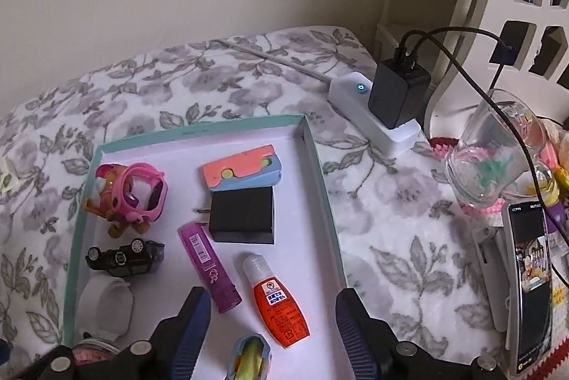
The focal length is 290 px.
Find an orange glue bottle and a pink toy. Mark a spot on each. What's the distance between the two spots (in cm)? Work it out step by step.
Orange glue bottle: pixel (279, 311), depth ≈ 19.5 cm
Pink toy: pixel (119, 206), depth ≈ 20.6 cm
Gap in the image plane ≈ 14.7 cm
Depth gap = 20.6 - 19.5 = 1.1 cm
Total distance = sqrt(gap in the image plane^2 + depth gap^2) = sqrt(14.7^2 + 1.1^2) = 14.7 cm
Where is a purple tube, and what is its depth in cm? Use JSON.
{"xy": [209, 268], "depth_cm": 22.0}
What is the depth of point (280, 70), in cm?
35.7
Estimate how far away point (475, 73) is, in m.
0.229
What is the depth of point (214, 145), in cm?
29.3
